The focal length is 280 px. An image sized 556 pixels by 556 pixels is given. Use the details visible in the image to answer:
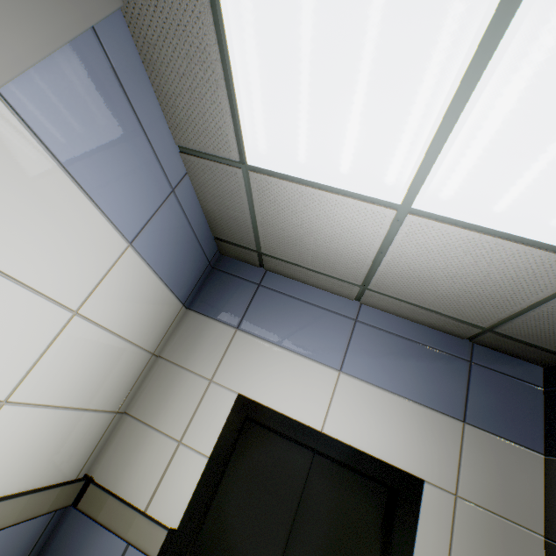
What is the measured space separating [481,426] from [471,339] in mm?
685

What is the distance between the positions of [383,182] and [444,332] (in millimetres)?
1735

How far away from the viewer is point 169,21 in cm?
122

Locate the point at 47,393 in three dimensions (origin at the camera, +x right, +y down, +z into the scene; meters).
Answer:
(-1.29, 0.65, 1.57)

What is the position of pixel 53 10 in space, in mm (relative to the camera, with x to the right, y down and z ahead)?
(-816, -977, 1020)

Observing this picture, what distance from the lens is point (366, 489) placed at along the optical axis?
2.12 m

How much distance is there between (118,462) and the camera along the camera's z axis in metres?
2.17

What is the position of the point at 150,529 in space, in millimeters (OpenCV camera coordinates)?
(-879, 1730, 1930)

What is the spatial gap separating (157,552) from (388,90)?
296 cm

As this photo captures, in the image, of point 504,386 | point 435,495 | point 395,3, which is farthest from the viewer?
point 504,386

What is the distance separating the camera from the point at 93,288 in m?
1.63

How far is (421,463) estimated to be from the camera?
6.85 ft

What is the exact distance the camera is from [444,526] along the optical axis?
6.29ft

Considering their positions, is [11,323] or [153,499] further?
[153,499]

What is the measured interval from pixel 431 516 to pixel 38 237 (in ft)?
9.50

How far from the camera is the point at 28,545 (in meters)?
1.82

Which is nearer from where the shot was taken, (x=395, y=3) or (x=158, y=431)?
(x=395, y=3)

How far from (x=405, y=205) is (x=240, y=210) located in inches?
47.2

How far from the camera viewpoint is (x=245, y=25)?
1120 millimetres

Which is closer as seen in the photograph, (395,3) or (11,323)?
(395,3)

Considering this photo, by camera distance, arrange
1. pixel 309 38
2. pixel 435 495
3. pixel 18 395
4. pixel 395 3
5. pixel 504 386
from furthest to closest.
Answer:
pixel 504 386
pixel 435 495
pixel 18 395
pixel 309 38
pixel 395 3

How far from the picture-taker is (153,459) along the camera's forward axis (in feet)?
7.12

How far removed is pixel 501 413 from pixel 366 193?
6.88 ft
